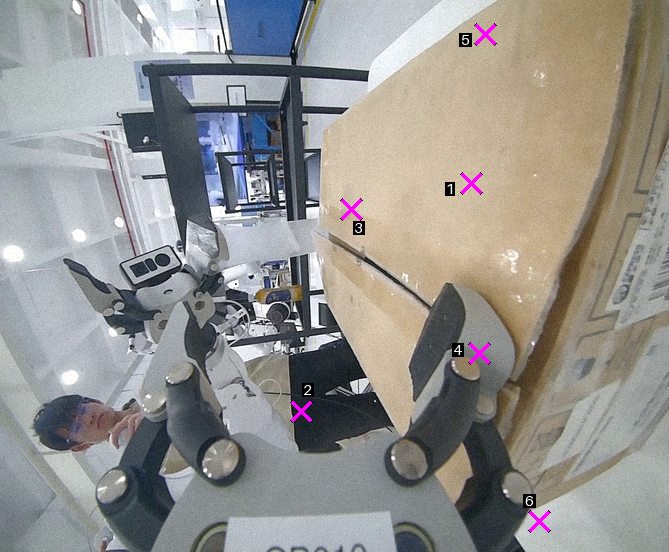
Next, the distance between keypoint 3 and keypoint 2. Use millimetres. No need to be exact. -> 749
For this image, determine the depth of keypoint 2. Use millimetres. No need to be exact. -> 782
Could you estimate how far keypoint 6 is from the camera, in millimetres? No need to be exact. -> 245
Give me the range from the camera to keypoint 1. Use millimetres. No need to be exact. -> 96
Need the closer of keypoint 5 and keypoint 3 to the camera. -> keypoint 5
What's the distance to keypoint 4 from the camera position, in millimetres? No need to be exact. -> 78
